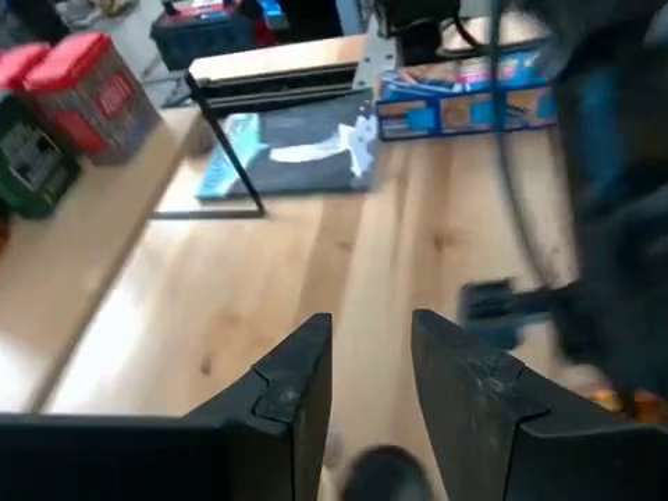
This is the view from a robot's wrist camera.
Operator: How far from the camera would you say point x=407, y=292 is? (Unit: m)
Robot: 0.397 m.
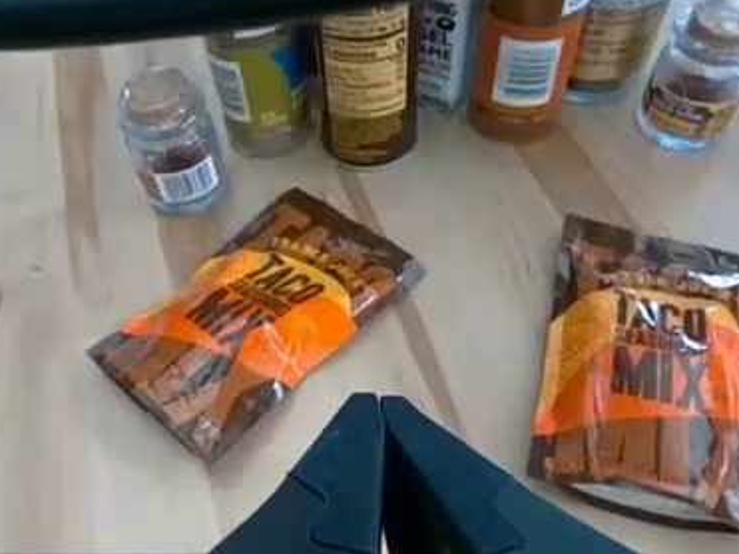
Operator: How far from the camera would you say point x=337, y=361 is? (Unit: m)
Robot: 0.258 m.
